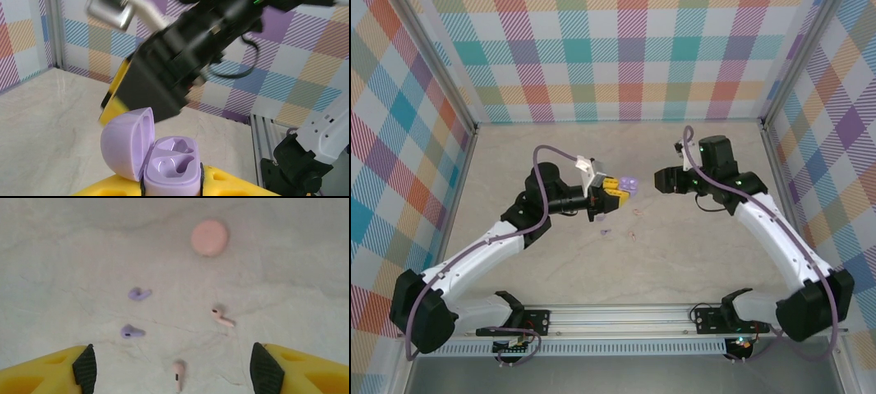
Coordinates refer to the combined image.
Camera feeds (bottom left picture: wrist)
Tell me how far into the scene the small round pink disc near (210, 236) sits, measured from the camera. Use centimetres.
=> 34.8
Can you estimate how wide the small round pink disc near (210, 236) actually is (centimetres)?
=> 4.8
